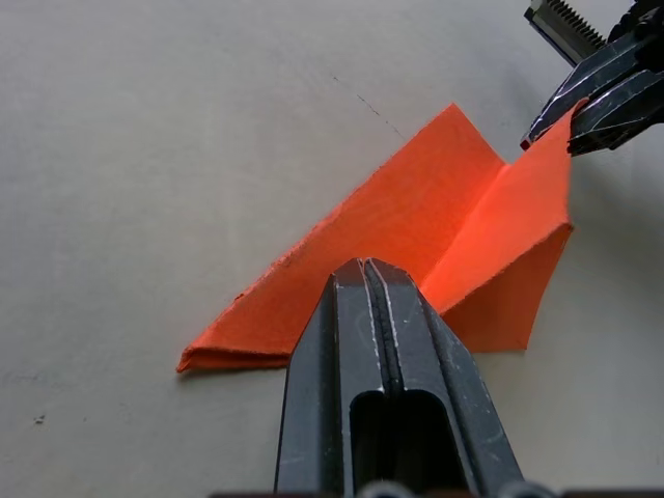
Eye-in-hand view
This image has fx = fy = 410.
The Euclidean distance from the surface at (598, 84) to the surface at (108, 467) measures 20.0 centimetres.
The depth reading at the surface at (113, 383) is 7.7 centimetres.
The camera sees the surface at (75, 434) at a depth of 7.1 centimetres.
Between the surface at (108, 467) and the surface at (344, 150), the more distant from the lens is the surface at (344, 150).
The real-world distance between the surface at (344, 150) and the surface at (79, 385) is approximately 9.3 centimetres.
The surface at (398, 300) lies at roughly 7.1 centimetres from the camera.
